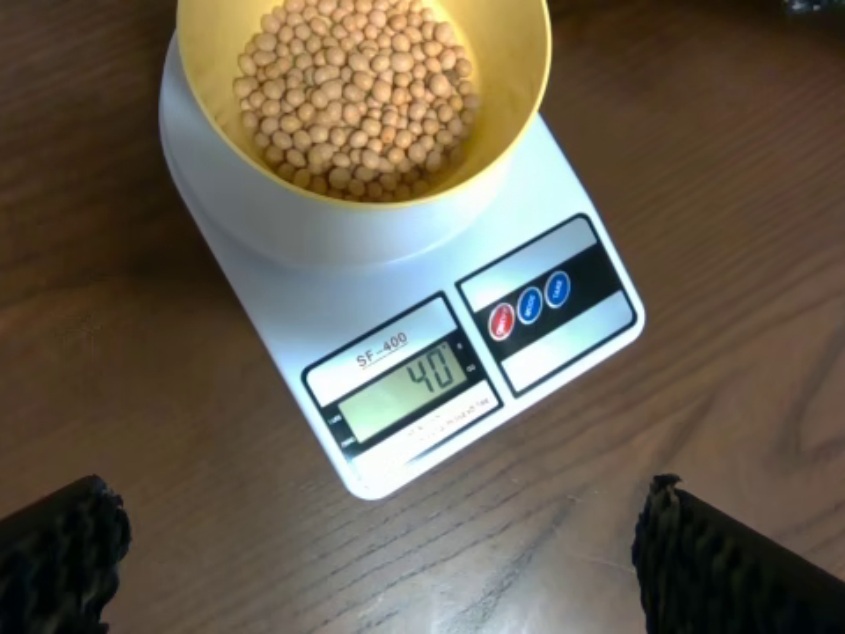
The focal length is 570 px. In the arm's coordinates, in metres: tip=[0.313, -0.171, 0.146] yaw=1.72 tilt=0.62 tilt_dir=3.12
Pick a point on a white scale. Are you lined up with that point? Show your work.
White scale: pixel (425, 344)
Where the gripper would land if lowered vertically: (344, 455)
Error right in the picture ~ 0.032 m
Error up in the picture ~ 0.045 m
Picture right, in the arm's axes = (cos(yaw), sin(yaw)) = (cos(1.72), sin(1.72)) = (-0.149, 0.989)
Picture up, in the arm's axes = (-sin(yaw), cos(yaw)) = (-0.989, -0.149)
Move = error right * picture right + error up * picture up = 0.032 * (-0.149, 0.989) + 0.045 * (-0.989, -0.149) = (-0.049, 0.025) m
Goal = tip + move = (0.313, -0.171) + (-0.049, 0.025) = (0.264, -0.146) m
Length of the move = sqrt((-0.049)**2 + 0.025**2) = 0.055 m
Lined up (within 0.02 m)? 0.055 >= 0.02, so no
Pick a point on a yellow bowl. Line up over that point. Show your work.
Yellow bowl: pixel (502, 27)
Where the gripper would land if lowered vertically: (344, 455)
Error right in the picture ~ 0.051 m
Error up in the picture ~ 0.155 m
Picture right, in the arm's axes = (cos(yaw), sin(yaw)) = (cos(1.72), sin(1.72)) = (-0.149, 0.989)
Picture up, in the arm's axes = (-sin(yaw), cos(yaw)) = (-0.989, -0.149)
Move = error right * picture right + error up * picture up = 0.051 * (-0.149, 0.989) + 0.155 * (-0.989, -0.149) = (-0.161, 0.027) m
Goal = tip + move = (0.313, -0.171) + (-0.161, 0.027) = (0.152, -0.144) m
Length of the move = sqrt((-0.161)**2 + 0.027**2) = 0.163 m
Lined up before the move (within 0.02 m)? 0.163 >= 0.02, so no
